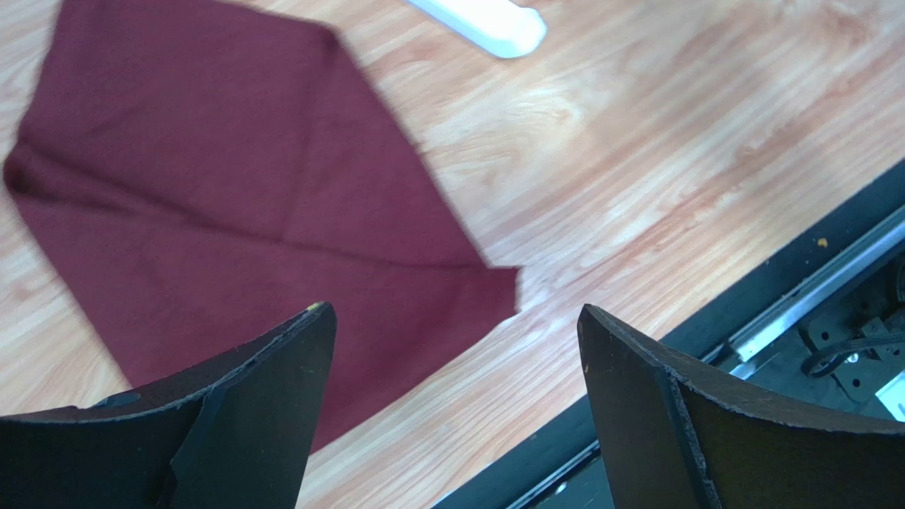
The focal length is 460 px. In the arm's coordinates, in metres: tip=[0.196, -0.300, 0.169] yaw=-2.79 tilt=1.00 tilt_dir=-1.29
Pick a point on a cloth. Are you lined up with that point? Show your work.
Cloth: pixel (221, 188)
Spot straight below the gripper: (433, 316)
Gap right in the image ≈ -0.141 m
Gap up in the image ≈ 0.081 m
Image right, in the arm's axes = (cos(yaw), sin(yaw)) = (cos(-2.79), sin(-2.79)) = (-0.939, -0.344)
Image up, in the arm's axes = (-sin(yaw), cos(yaw)) = (0.344, -0.939)
Move = gap right * image right + gap up * image up = -0.141 * (-0.939, -0.344) + 0.081 * (0.344, -0.939) = (0.160, -0.028) m
Goal = tip + move = (0.196, -0.300) + (0.160, -0.028) = (0.356, -0.328) m
Distance to move = sqrt(0.160^2 + (-0.028)^2) = 0.162 m
Lined up (within 0.02 m)? 0.162 >= 0.02, so no
